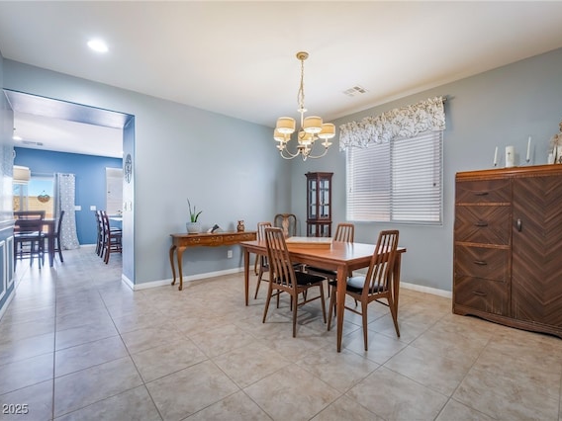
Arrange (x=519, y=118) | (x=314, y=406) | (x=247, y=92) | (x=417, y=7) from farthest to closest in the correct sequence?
(x=247, y=92) > (x=519, y=118) > (x=417, y=7) > (x=314, y=406)

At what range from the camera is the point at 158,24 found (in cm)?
240

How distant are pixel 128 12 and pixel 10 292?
10.9 ft

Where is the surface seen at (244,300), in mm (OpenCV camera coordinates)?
(-428, 1082, 3334)

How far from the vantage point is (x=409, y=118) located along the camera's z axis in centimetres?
366

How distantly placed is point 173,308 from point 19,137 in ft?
19.5

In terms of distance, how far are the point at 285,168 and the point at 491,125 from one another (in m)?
3.38

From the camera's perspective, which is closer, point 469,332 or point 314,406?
point 314,406

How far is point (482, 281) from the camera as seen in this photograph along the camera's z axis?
2.67m

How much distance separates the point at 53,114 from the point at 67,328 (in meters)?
2.81

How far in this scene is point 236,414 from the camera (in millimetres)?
1497

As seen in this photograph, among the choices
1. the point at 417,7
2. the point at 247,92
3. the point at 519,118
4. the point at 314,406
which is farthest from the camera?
the point at 247,92

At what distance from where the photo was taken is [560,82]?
263 centimetres

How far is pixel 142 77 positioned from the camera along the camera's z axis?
3394 mm

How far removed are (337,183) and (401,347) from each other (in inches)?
116

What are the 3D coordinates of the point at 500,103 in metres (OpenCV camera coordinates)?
(2.42, -1.18, 2.99)

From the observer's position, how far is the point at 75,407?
1555 mm

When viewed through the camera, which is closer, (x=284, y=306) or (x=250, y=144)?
(x=284, y=306)

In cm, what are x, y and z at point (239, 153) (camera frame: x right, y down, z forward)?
(-72, -100, 493)

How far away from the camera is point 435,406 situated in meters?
1.52

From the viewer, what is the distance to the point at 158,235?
407 centimetres

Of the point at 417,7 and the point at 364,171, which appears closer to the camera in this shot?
the point at 417,7

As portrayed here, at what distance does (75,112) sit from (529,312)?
5.44m
